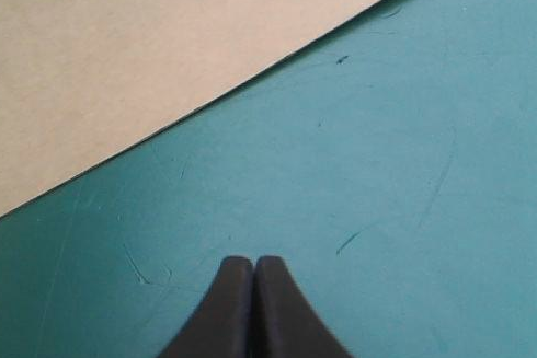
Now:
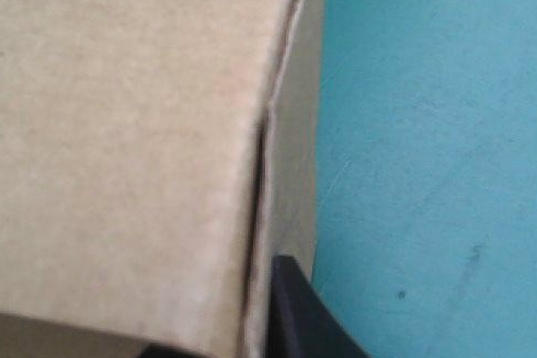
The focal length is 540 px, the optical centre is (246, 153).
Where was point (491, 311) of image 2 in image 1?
out of view
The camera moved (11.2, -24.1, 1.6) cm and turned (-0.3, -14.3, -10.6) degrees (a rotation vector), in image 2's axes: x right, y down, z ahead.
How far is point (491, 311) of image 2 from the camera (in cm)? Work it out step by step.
Same point in image 1: out of view, so can't triangulate
Estimated depth ≈ 22.8 cm
